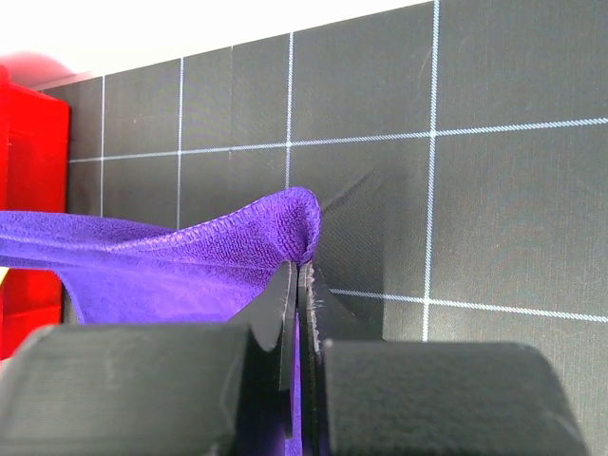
1. Is the point at (219, 386) less than 7cm from the camera? Format: JSON
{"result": true}
2. depth of the point at (410, 133)
Answer in cm. Format: JSON
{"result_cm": 24.3}
3. I need to know which of the point at (202, 296) and the point at (27, 30) is farther from the camera. Format: JSON
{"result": "point at (27, 30)"}
4. From the point at (312, 107), how far is the point at (410, 133)? Answer in cm. Format: JSON
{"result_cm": 7.6}
5. Please report the distance between the lens and the point at (312, 107). Answer in cm. Format: JSON
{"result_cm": 27.3}
6. Measure the point at (260, 26) to the point at (219, 386), straight line. Answer in cm. Format: JSON
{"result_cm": 30.7}
7. What distance separates the point at (1, 202) from the camera? Answer in cm. Format: JSON
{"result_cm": 32.6}
